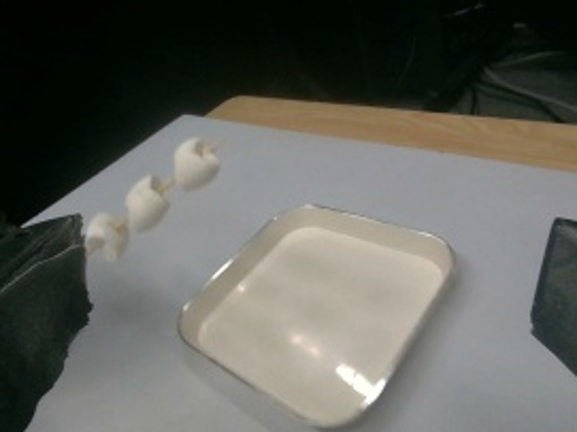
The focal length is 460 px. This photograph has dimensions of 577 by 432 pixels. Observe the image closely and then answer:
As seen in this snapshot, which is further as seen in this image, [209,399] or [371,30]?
[371,30]

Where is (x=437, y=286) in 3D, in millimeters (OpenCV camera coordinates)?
(94, 45, 302)

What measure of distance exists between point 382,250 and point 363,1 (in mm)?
1338

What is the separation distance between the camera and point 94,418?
0.976ft

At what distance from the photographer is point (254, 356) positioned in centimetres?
30.0

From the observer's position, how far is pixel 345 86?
162.5cm

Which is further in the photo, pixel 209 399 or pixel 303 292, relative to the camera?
pixel 303 292

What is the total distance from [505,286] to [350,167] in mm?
192

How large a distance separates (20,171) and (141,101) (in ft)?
0.954

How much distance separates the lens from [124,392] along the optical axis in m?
0.307

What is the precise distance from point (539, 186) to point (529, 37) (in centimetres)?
196.4

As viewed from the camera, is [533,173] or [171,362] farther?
[533,173]

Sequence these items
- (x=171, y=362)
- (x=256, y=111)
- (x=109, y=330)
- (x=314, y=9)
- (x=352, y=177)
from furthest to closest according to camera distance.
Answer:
(x=314, y=9), (x=256, y=111), (x=352, y=177), (x=109, y=330), (x=171, y=362)

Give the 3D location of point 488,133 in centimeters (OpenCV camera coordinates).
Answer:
(19.4, -8.1, 46.0)

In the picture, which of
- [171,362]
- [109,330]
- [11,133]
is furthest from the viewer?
[11,133]

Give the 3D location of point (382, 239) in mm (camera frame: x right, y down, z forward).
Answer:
(68, 17, 344)

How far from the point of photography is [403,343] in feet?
0.853

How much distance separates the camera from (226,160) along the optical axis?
0.526m

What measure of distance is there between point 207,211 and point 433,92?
1.365 metres

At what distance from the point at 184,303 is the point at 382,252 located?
156mm

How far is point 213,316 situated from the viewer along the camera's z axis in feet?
1.108

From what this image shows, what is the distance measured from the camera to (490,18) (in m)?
1.818

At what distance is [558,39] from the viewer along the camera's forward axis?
1632 mm
